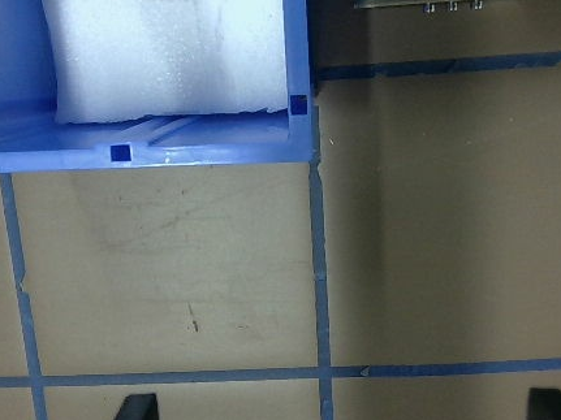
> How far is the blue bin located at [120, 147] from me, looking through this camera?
31.7 cm
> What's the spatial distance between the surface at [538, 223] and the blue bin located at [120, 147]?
31.4 cm
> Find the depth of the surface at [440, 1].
35.2 cm
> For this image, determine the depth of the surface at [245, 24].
40.1 cm
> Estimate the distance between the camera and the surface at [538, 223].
45.4 cm
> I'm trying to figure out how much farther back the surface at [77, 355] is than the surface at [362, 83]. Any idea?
6.8 cm
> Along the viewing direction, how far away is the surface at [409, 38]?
42.7 cm
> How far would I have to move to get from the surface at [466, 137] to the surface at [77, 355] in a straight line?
35.7 cm
